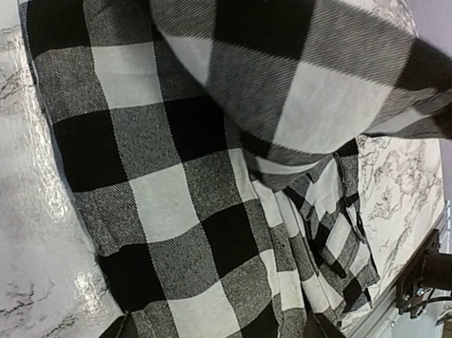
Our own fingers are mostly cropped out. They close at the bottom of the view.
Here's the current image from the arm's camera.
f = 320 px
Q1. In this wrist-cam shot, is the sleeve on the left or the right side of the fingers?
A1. Right.

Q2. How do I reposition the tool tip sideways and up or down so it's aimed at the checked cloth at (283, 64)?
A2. Right: 25 millimeters, up: 73 millimeters.

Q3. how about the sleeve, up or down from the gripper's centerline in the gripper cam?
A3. Up.

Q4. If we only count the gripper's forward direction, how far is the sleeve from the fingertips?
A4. 64 millimeters.

